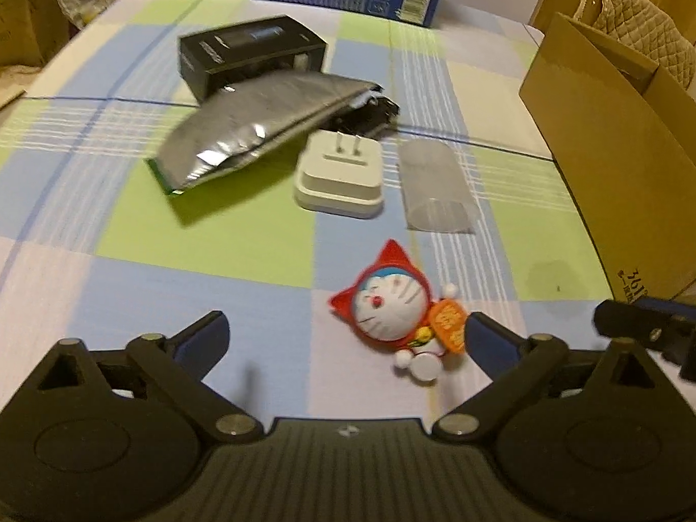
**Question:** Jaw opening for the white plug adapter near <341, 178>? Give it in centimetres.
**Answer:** Approximately 6.1 centimetres

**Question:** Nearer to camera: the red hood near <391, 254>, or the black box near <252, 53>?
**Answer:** The red hood

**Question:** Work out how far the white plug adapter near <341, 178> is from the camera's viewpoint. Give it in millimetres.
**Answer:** Approximately 259 millimetres

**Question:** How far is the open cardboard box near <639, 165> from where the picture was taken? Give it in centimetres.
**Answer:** Approximately 24.4 centimetres

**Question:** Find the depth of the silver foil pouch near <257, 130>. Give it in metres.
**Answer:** Approximately 0.251 metres

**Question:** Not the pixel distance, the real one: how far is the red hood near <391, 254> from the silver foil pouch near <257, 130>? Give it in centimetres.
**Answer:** Approximately 12.6 centimetres

